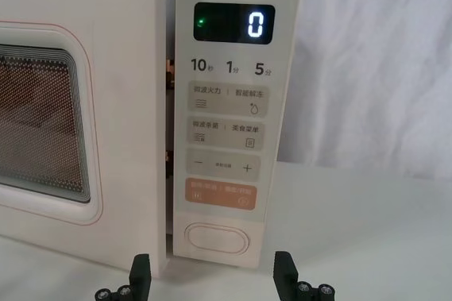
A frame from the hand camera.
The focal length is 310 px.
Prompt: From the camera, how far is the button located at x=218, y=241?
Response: 28.2 centimetres

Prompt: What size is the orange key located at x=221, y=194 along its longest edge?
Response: 6.0 centimetres

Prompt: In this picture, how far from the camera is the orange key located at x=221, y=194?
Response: 26.2 centimetres

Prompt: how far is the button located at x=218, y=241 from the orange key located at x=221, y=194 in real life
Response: 4.8 centimetres

